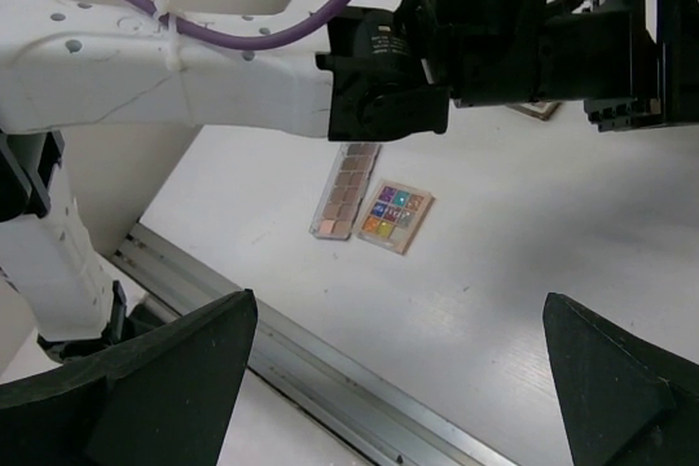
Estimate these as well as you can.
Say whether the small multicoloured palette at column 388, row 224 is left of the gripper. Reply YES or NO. YES
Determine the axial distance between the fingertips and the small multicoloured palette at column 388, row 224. 28.1 cm
